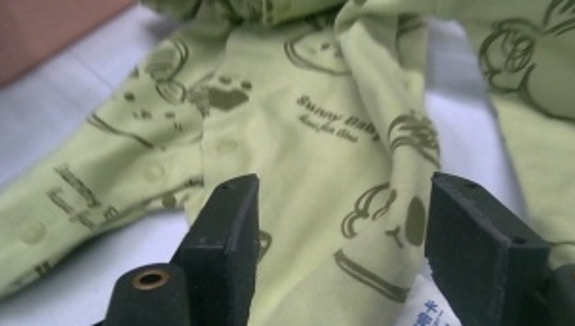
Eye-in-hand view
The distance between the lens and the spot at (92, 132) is 0.195 meters.
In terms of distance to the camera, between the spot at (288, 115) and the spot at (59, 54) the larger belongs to the spot at (59, 54).
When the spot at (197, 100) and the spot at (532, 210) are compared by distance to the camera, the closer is the spot at (532, 210).
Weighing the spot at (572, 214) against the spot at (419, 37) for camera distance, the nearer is the spot at (572, 214).
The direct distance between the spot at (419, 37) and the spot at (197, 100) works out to 0.120 meters.
